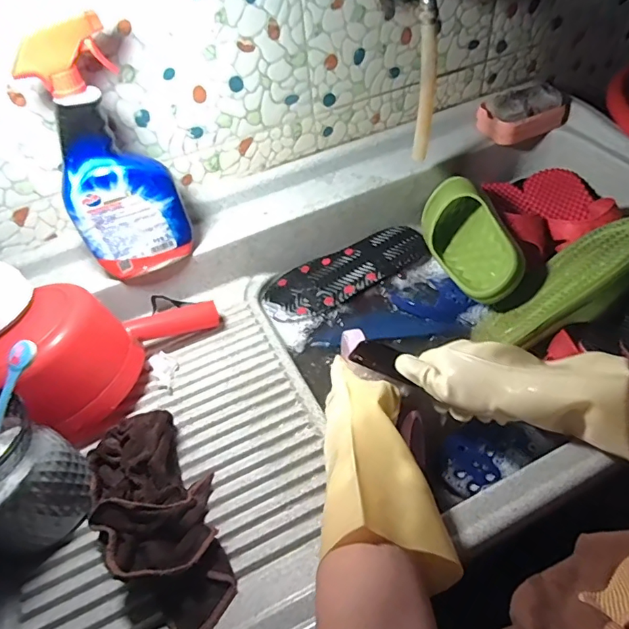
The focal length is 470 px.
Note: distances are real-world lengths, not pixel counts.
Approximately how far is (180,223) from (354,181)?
0.877 ft

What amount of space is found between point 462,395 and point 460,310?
221 mm

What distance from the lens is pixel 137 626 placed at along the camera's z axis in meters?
0.372

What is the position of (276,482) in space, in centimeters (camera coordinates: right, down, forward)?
(-3.6, 16.3, 44.9)

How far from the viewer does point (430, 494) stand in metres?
0.366

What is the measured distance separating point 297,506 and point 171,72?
50.1cm

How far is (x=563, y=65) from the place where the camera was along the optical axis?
0.821 metres

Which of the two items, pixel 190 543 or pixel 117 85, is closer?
pixel 190 543

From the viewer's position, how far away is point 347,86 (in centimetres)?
67.0

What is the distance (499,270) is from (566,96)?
35.5cm

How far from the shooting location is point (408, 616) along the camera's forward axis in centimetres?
26.4

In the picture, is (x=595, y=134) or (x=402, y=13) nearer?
(x=402, y=13)

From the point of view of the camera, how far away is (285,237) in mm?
686

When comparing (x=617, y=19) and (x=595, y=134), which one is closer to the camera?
(x=595, y=134)

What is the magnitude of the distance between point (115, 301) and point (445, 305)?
434 millimetres

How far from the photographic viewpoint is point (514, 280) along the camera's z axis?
22.22 inches

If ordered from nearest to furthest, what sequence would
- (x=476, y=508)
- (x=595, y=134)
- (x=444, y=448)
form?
1. (x=476, y=508)
2. (x=444, y=448)
3. (x=595, y=134)

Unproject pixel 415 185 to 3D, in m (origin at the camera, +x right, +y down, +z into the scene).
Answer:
(0.156, -0.196, 0.726)

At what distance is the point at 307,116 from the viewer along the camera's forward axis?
675 millimetres

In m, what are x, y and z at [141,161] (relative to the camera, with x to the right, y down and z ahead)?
(-0.197, -0.174, 0.559)

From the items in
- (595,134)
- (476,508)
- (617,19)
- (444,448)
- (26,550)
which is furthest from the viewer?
(617,19)

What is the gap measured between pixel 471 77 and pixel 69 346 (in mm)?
689

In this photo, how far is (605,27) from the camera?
0.804 meters
